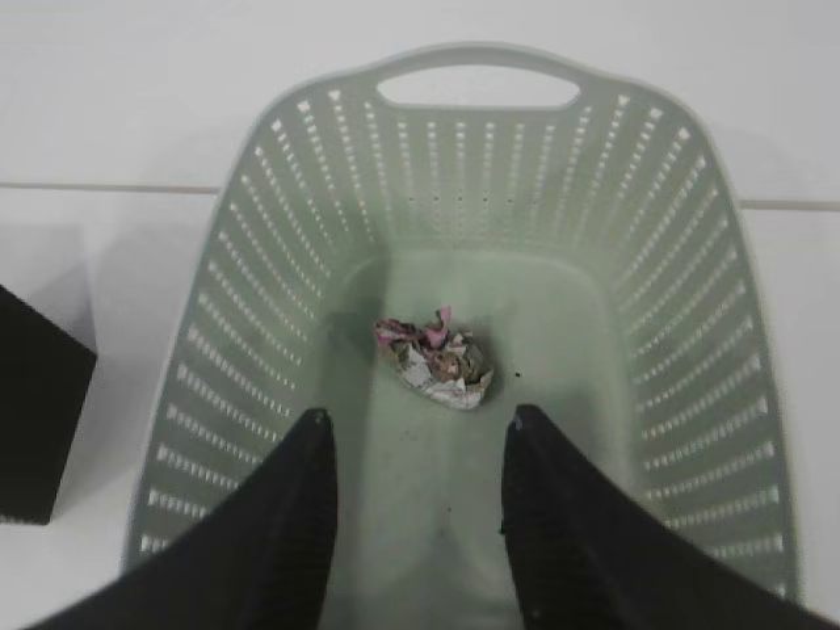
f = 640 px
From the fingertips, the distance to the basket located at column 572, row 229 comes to 0.164 metres.
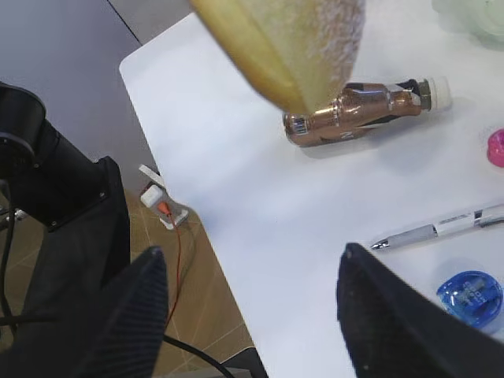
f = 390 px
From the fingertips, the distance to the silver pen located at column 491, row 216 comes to 0.281 metres.
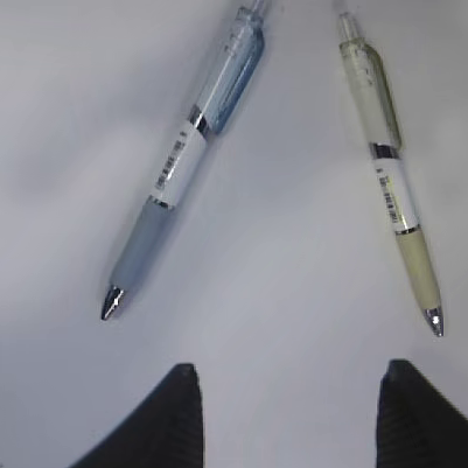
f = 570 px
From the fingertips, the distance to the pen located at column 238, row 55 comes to 0.153 metres.
